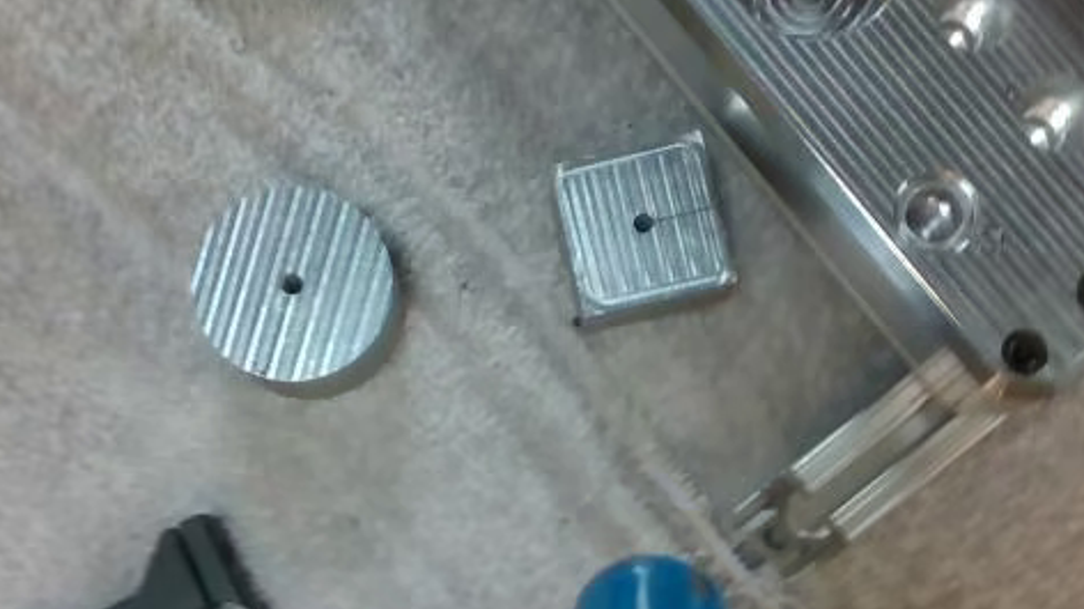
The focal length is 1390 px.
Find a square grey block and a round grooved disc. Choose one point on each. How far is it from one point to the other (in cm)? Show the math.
Square grey block: at (641, 219), depth ≈ 34.8 cm
Round grooved disc: at (295, 288), depth ≈ 34.6 cm
Offset in the image plane ≈ 8.7 cm
Depth offset = 34.8 − 34.6 = 0.2 cm
Distance = √(offset in the image plane² + depth offset²) = √(8.7² + 0.2²) = 8.7 cm
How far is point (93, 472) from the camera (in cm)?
36.7
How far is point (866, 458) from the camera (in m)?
0.350
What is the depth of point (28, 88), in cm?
37.6
